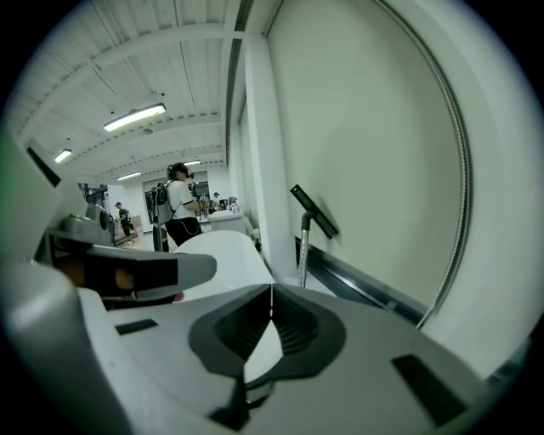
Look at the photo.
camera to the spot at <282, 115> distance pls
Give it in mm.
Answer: The depth is 709 mm.
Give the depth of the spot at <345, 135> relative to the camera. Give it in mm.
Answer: Depth: 347 mm.
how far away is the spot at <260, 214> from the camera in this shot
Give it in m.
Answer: The spot at <260, 214> sits about 0.946 m away.
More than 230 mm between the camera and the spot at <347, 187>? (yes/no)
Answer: Yes
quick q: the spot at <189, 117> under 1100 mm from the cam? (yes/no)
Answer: No
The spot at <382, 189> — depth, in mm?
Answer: Depth: 276 mm.
